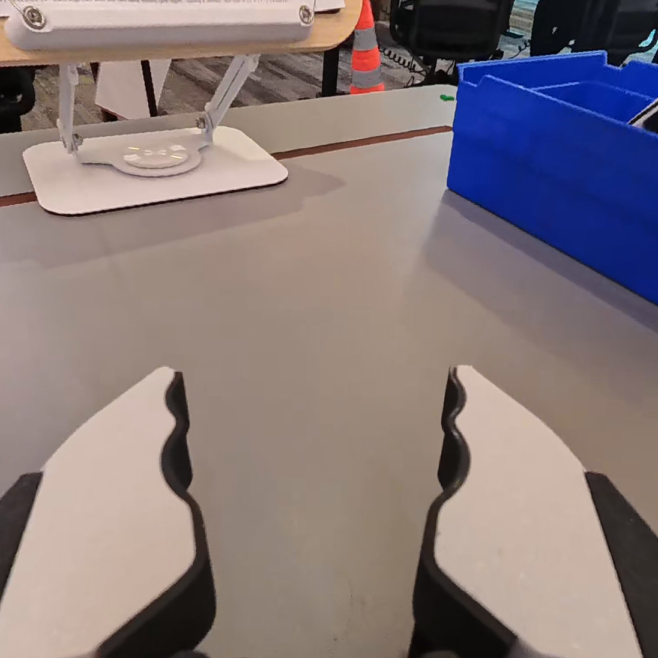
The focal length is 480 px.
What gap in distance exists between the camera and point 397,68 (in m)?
3.930

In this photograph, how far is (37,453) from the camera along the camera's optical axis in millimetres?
224

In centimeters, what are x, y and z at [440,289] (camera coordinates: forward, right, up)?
(36.7, 8.1, 2.4)

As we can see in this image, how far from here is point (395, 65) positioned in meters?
3.999

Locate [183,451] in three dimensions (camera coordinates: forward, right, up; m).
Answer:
(0.099, -0.031, -0.027)

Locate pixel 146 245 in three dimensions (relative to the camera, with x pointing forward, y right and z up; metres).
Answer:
(0.386, -0.142, 0.059)

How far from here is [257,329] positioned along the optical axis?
0.314 m

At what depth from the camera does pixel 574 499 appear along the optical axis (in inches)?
3.15

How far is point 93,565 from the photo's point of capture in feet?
0.216

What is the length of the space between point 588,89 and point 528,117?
0.214 m

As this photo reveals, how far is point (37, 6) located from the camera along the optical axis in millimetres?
315

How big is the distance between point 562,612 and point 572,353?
287mm

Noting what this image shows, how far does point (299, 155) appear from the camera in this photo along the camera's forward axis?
56.1 cm

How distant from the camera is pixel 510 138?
43.2 cm
